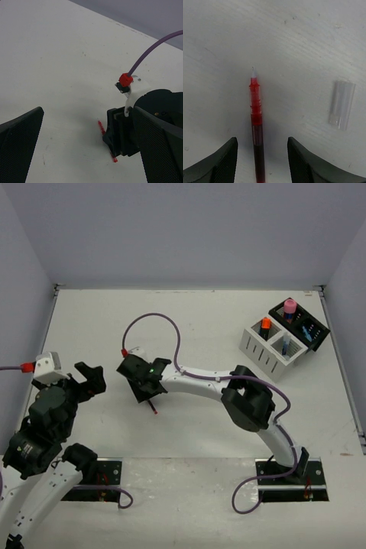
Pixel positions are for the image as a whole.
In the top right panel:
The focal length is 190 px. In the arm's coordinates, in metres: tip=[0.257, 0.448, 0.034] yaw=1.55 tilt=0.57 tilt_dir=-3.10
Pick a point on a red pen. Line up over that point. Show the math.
Red pen: pixel (256, 135)
Spot straight below the gripper: (263, 128)
Gap right in the picture ≈ -0.006 m
Gap up in the picture ≈ -0.005 m
Picture right, in the arm's axes = (cos(yaw), sin(yaw)) = (cos(1.55), sin(1.55)) = (0.021, 1.000)
Picture up, in the arm's axes = (-sin(yaw), cos(yaw)) = (-1.000, 0.021)
Move = gap right * picture right + gap up * picture up = -0.006 * (0.021, 1.000) + (-0.005) * (-1.000, 0.021) = (0.005, -0.006) m
New position = tip + move = (0.257, 0.448) + (0.005, -0.006) = (0.262, 0.442) m
Length of the move = sqrt(0.005^2 + (-0.006)^2) = 0.008 m
Lined up before moving (within 0.02 m)? 0.008 < 0.02, so yes
